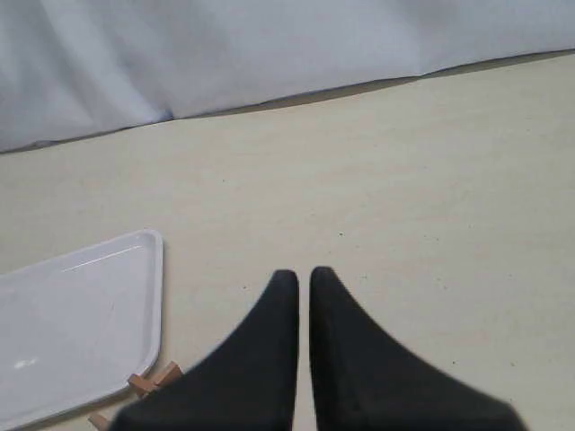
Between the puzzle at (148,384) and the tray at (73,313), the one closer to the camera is the puzzle.
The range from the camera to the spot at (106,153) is 71 cm.
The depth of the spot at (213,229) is 47 cm.
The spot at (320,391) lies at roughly 9 cm from the camera.
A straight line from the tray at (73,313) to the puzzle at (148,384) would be 14 cm long.
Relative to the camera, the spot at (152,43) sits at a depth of 68 cm.
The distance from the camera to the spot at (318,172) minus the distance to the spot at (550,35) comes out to -10 cm.
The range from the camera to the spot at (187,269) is 43 cm.
